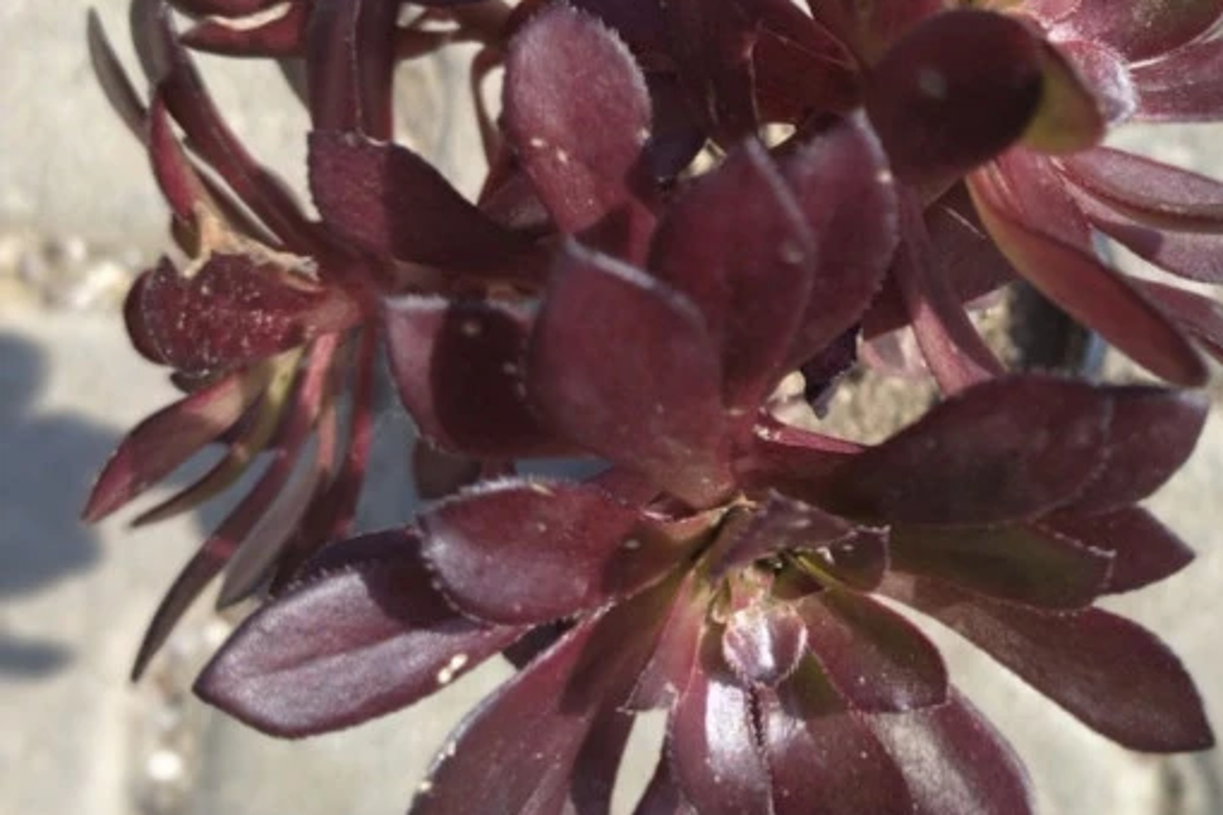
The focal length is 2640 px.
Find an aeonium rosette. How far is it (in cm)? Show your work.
Pixel: (725, 552)
Edges: (214, 660), (1185, 451)
Size in the image = √((1185 − 214)² + (660 − 451)²) = 993 px
True size ≈ 13.7 cm
Depth = focal length × true size ÷ size in the image = 2640 × 13.7 ÷ 993 = 36.4 cm
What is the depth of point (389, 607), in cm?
36.4
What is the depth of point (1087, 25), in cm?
38.4
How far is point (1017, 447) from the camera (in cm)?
33.8
